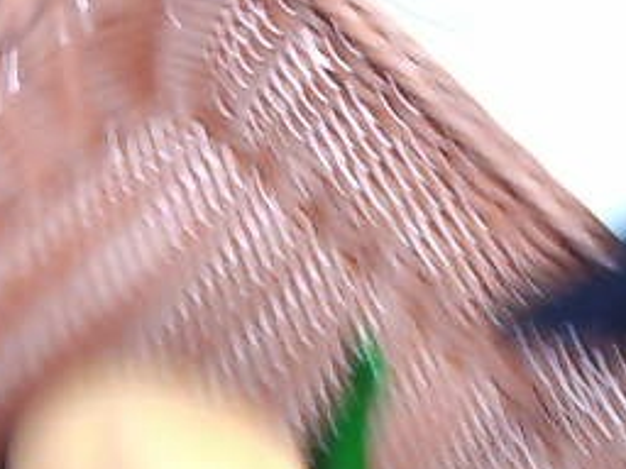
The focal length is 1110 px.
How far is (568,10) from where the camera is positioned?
0.56 m

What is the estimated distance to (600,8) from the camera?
22.28 inches

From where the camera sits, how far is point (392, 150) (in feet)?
1.13

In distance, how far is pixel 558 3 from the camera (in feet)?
1.85

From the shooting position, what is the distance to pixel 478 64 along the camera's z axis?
1.756 feet

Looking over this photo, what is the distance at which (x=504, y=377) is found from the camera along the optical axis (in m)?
0.34

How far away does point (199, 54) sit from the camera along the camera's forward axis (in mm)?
356

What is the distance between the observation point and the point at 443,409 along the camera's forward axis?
1.126 ft
